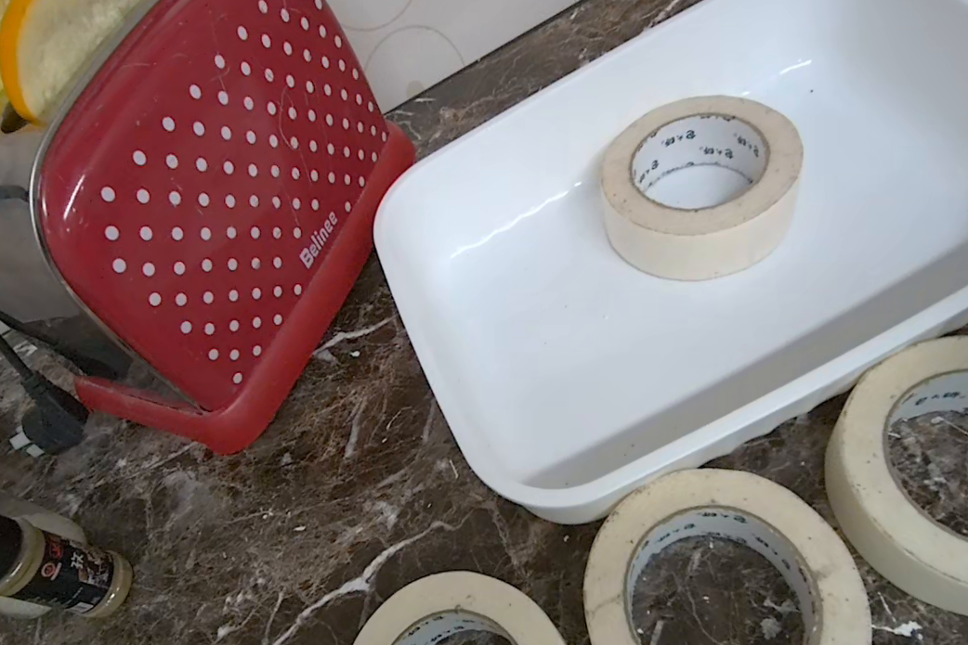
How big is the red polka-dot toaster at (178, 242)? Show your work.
True size ≈ 30.4 cm
Opposite edges: (82, 400), (325, 4)
Size in the image = √((325 - 82)² + (400 - 4)²) = 465 px
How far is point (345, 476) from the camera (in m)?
0.397
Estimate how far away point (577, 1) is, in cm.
59.6
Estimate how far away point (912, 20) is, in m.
0.368
